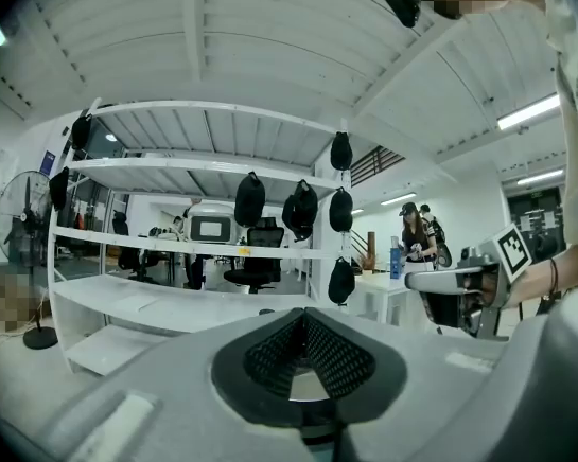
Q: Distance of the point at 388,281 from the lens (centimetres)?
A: ~126.8 centimetres
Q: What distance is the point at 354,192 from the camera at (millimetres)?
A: ~4952 millimetres
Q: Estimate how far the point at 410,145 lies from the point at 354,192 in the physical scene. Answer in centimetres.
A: ~286.9 centimetres
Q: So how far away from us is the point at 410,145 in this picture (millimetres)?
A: ~2092 millimetres
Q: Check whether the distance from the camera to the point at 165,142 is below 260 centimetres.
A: yes
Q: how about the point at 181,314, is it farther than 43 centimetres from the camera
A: yes
